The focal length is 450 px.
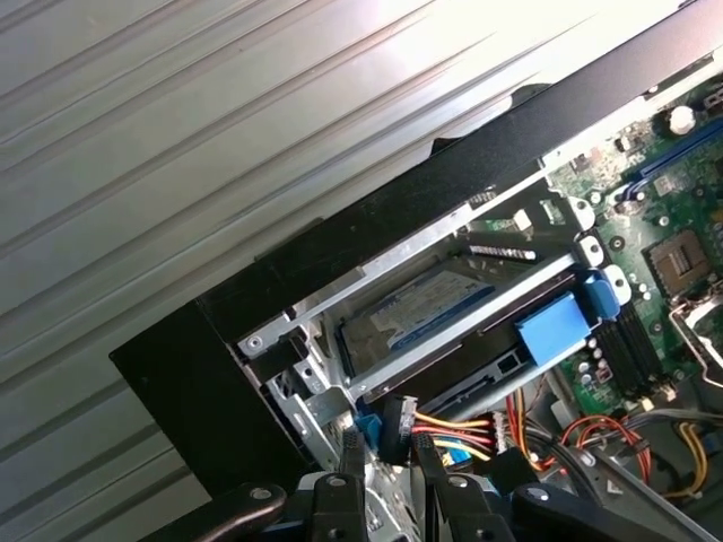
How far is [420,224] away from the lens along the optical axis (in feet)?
0.495

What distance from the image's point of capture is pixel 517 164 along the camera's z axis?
15.2 cm

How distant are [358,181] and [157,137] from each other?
141 millimetres

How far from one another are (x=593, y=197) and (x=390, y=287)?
0.525 feet

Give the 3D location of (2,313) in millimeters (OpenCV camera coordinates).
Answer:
(-247, 25, 304)

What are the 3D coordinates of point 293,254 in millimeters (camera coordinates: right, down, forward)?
(-22, -7, 147)

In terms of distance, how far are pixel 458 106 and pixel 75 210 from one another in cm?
27.8

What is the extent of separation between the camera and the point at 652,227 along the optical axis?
330 millimetres

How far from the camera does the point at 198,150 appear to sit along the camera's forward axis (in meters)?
0.306

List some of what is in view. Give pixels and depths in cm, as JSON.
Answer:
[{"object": "disk", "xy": [420, 308], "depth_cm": 24.8}]

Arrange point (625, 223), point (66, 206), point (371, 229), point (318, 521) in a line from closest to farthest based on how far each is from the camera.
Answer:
1. point (318, 521)
2. point (371, 229)
3. point (66, 206)
4. point (625, 223)

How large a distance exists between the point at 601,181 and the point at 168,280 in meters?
0.318

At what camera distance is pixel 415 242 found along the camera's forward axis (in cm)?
15.8

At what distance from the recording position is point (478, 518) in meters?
0.087

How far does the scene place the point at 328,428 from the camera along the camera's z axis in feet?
0.583

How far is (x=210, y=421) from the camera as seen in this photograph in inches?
5.94

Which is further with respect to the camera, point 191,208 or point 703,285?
point 703,285

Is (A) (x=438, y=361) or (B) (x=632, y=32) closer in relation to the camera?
(A) (x=438, y=361)
